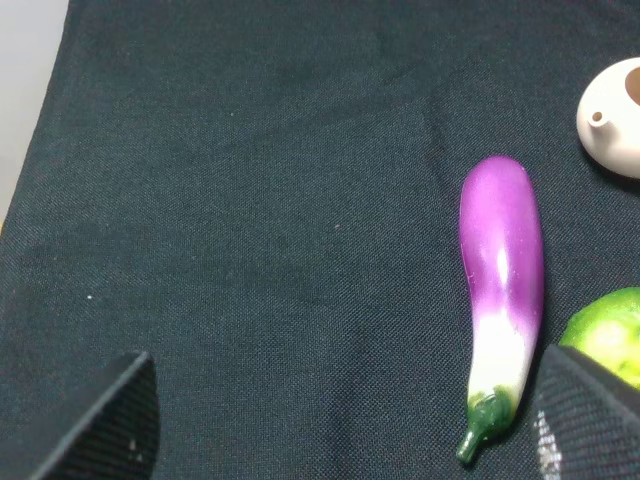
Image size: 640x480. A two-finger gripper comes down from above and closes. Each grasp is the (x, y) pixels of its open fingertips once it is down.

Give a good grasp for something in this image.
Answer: [[445, 293], [558, 304]]

